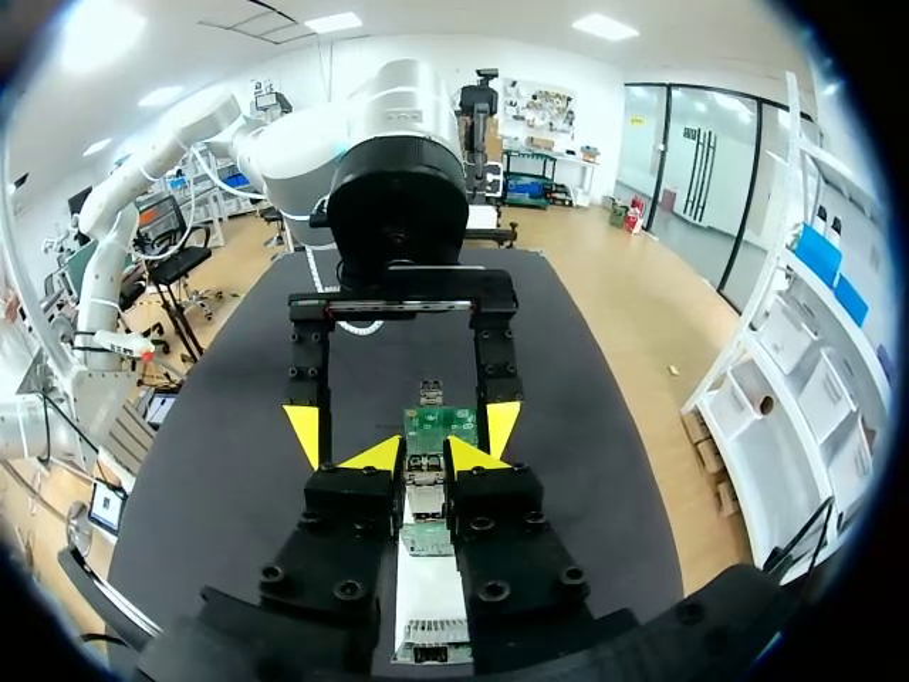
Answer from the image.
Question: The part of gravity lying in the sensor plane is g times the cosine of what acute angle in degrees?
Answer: around 41°

